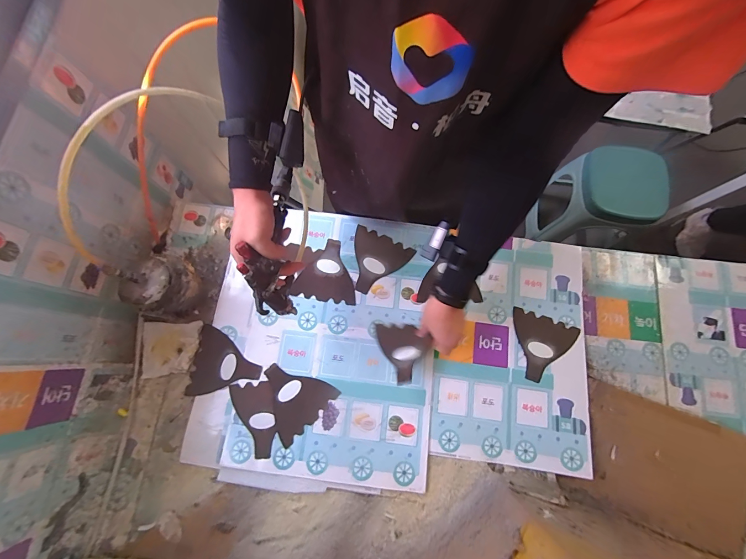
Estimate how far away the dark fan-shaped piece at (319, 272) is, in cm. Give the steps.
Edge pixels: (327, 239), (327, 301)
Real size ≈ 13.1 cm
Apparent size = 301 - 239 = 62 px
Focal length ≈ 310 px
Distance = focal length × real size / apparent size = 310 × 13.1 / 62 = 65.5 cm
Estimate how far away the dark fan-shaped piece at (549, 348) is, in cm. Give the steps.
Edge pixels: (533, 312), (533, 382)
Real size ≈ 14.1 cm
Apparent size = 382 - 312 = 70 px
Distance = focal length × real size / apparent size = 310 × 14.1 / 70 = 62.4 cm
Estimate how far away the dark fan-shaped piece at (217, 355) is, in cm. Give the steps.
Edge pixels: (189, 370), (262, 370)
Real size ≈ 14.2 cm
Apparent size = 262 - 189 = 73 px
Distance = focal length × real size / apparent size = 310 × 14.2 / 73 = 60.3 cm
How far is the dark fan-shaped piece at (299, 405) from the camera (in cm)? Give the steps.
Edge pixels: (282, 444), (337, 389)
Real size ≈ 15.1 cm
Apparent size = √((337 - 282)² + (444 - 389)²) = 78 px
Distance = focal length × real size / apparent size = 310 × 15.1 / 78 = 60.0 cm
